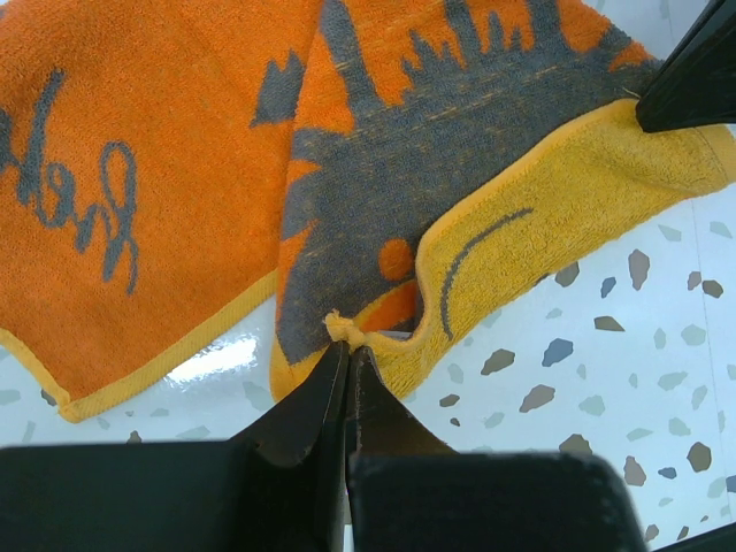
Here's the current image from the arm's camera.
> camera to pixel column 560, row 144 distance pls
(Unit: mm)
About 198 millimetres
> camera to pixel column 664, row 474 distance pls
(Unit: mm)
About 252 millimetres
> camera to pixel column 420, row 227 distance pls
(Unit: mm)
About 201 millimetres
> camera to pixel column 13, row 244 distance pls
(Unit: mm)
About 179 millimetres
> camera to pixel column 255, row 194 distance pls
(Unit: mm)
About 193 millimetres
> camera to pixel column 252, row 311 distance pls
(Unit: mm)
About 207 millimetres
